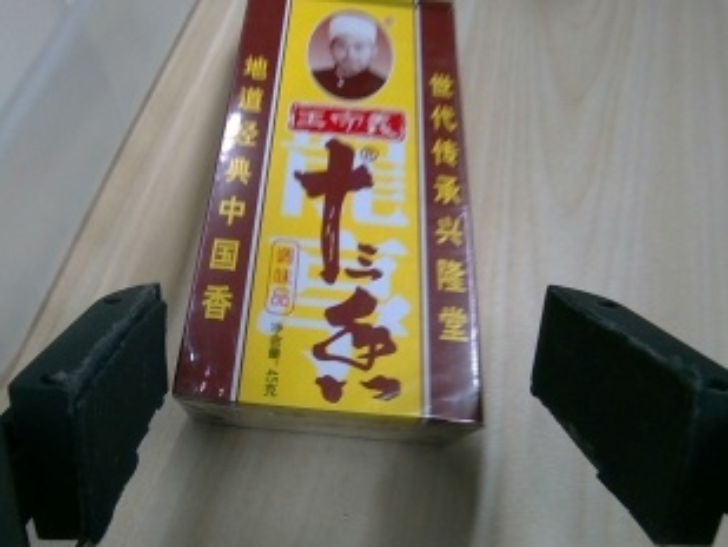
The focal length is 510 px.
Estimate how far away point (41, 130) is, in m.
0.095
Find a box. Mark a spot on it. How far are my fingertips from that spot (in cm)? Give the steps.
Where the fingertips would meet: pixel (350, 317), depth ≈ 11.4 cm
Box: pixel (328, 343), depth ≈ 10.1 cm
Ahead = object depth − fingertip depth = 10.1 − 11.4 = -1.3 cm
Right of the fingertips ≈ -0.5 cm
Down from the fingertips ≈ 0.4 cm
Distance = √(ahead² + right² + down²) = √((-1.3)² + (-0.5)² + 0.4²) = 1.4 cm
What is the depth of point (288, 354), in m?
0.100
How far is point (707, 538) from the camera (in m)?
0.066
